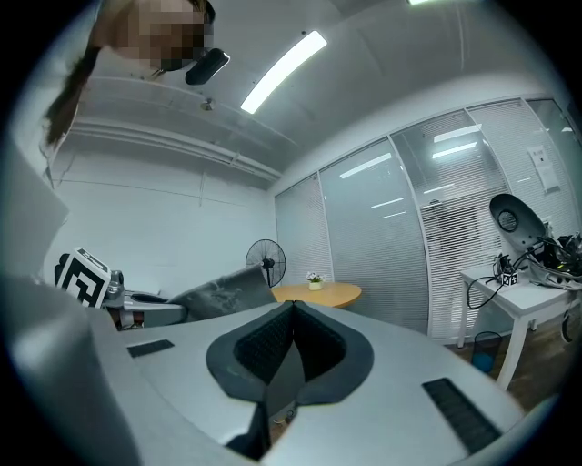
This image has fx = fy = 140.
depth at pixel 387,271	126.7 cm
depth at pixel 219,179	221.0 cm
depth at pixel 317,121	204.3 cm
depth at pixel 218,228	206.6 cm
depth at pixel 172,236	157.1 cm
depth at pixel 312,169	209.4 cm
